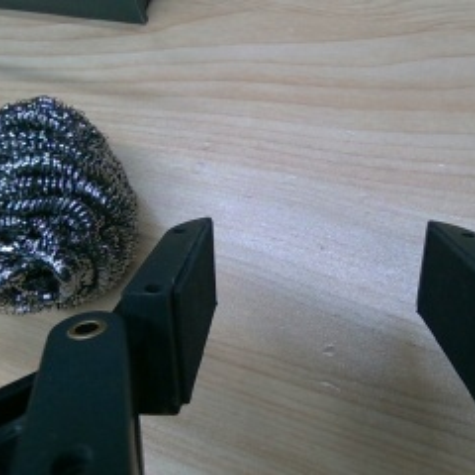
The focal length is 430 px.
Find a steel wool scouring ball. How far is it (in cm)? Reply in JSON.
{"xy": [30, 218], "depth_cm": 10.2}
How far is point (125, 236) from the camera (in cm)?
12.2
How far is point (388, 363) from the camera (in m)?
0.11
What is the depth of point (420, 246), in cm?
12.9
